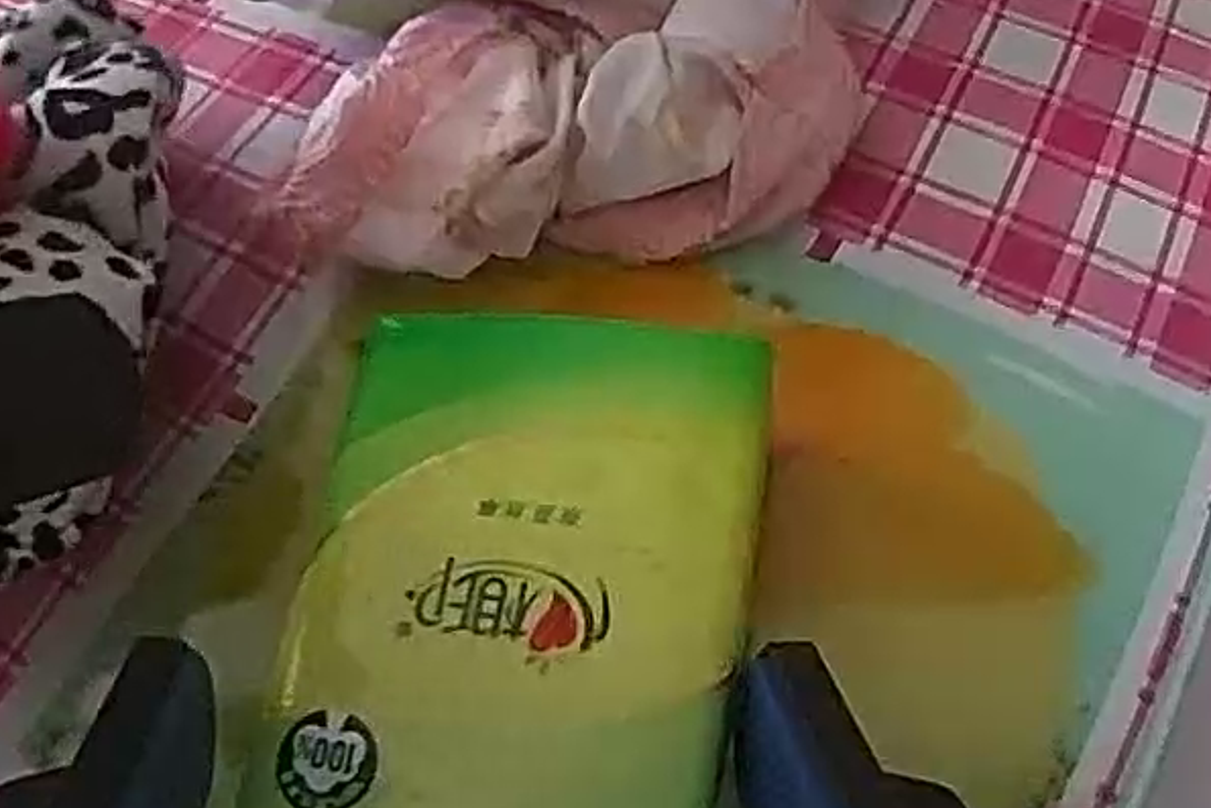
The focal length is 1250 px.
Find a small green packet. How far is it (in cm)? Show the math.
Pixel: (513, 631)
Edges: (305, 574), (742, 640)
Size in the image = sqrt((742 - 305)**2 + (640 - 574)**2) = 442 px
Real size ~ 4.4 cm
Depth = focal length * real size / size in the image = 1250 * 4.4 / 442 = 12.4 cm
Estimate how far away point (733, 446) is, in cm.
12.5
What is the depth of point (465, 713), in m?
0.113
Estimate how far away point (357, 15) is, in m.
0.211
